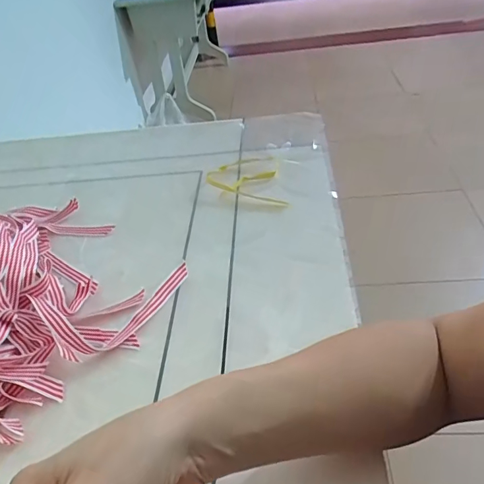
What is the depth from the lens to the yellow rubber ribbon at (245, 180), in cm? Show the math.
Opposite edges: (205, 179), (288, 203)
True span parallel to the image plane ≈ 10.8 cm
Apparent span = sqrt((288 - 205)^2 + (203 - 179)^2) = 86 px
Focal length ≈ 450 px
Distance = focal length * true span / apparent span = 450 * 10.8 / 86 = 56.5 cm
